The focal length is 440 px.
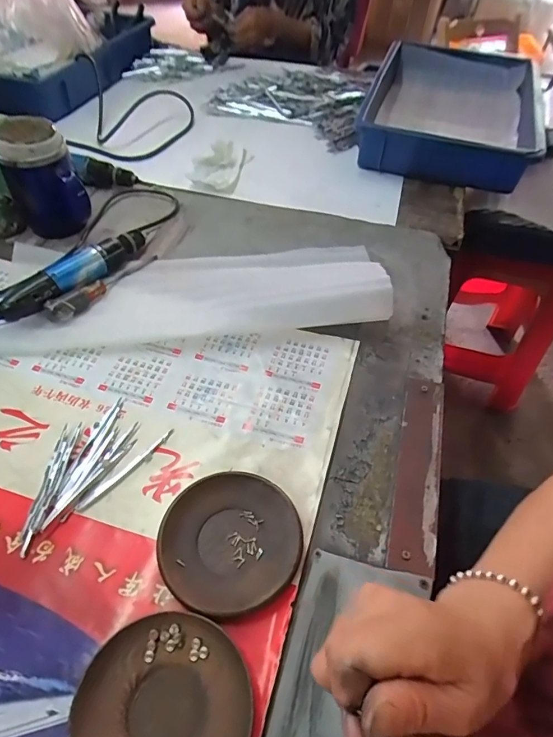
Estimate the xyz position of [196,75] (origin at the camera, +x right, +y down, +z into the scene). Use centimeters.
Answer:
(-19.8, -71.4, 110.1)

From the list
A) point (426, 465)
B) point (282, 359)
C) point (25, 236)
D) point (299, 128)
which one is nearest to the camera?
point (426, 465)

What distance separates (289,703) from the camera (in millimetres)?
291

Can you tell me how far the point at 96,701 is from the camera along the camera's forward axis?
0.285 meters

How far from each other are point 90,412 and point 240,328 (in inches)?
7.54

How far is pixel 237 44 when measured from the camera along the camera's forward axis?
1.161 m

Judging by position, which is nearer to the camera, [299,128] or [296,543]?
[296,543]

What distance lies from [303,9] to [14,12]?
0.798 m

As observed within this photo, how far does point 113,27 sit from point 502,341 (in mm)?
1420

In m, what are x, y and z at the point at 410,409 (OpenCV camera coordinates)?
(0.137, 0.042, 0.453)

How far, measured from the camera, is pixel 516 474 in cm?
114.5

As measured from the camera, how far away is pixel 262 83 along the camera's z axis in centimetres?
96.3

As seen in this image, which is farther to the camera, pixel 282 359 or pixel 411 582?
pixel 282 359

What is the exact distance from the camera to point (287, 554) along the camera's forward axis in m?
0.345

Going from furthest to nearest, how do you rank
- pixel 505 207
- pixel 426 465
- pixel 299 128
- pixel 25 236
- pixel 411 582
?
pixel 299 128 > pixel 505 207 > pixel 25 236 > pixel 426 465 > pixel 411 582

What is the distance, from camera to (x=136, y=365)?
19.17 inches

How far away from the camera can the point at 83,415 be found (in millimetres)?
440

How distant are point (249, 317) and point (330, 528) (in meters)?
0.259

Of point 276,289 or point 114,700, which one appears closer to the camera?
point 114,700

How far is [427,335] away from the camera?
1.717 feet

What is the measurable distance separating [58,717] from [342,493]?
0.265m

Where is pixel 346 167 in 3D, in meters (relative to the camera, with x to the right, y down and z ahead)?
(0.126, -0.359, 0.812)

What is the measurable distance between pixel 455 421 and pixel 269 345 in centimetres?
87.6
